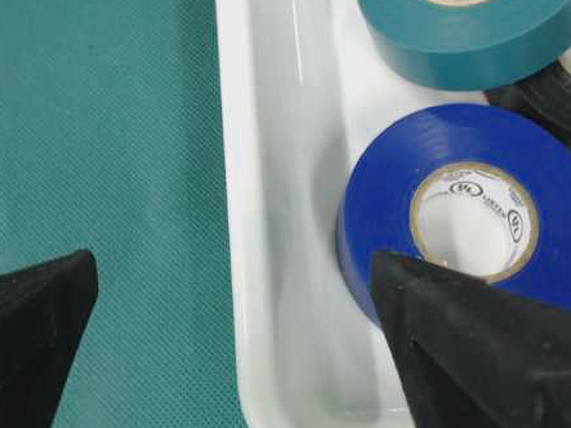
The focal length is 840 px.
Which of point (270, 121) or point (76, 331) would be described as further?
point (270, 121)

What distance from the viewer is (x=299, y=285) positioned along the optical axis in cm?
24.5

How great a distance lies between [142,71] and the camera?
276 mm

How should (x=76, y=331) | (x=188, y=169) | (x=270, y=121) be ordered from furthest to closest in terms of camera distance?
(x=188, y=169), (x=270, y=121), (x=76, y=331)

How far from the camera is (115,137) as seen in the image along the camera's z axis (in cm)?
26.7

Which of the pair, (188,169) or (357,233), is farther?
(188,169)

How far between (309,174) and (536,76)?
2.91 inches

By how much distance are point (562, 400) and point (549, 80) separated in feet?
0.63

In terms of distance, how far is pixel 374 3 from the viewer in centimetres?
26.2

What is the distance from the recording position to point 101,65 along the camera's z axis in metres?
0.28

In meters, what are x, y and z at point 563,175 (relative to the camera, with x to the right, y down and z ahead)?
(0.080, -0.011, 0.248)

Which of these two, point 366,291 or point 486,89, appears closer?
point 366,291

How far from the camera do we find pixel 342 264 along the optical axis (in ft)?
0.82

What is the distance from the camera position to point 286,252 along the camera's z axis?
0.24m

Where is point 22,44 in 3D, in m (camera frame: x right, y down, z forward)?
(-0.088, -0.057, 0.278)

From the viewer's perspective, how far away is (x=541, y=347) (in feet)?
0.32

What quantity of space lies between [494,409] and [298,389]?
0.12m

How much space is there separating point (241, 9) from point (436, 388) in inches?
5.46

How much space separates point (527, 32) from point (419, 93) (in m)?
0.05

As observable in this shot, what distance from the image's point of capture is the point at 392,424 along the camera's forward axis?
231mm

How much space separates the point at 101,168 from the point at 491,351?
7.33 inches

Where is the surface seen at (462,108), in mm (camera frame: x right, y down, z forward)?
(52, -31, 254)

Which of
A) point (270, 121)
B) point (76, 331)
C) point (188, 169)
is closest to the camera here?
point (76, 331)
